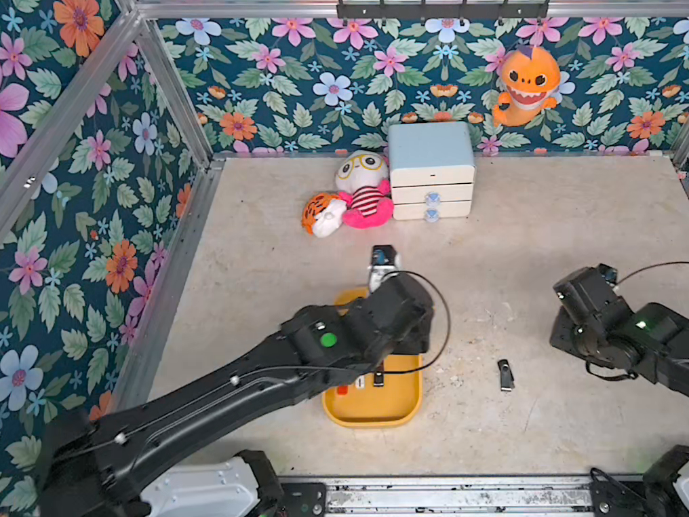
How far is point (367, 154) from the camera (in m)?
1.123
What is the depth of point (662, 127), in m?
1.215
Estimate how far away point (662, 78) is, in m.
1.105
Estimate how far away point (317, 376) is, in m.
0.491
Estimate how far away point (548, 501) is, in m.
0.762
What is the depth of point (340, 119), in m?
1.187
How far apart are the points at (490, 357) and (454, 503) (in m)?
0.243
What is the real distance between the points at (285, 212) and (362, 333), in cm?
63.1
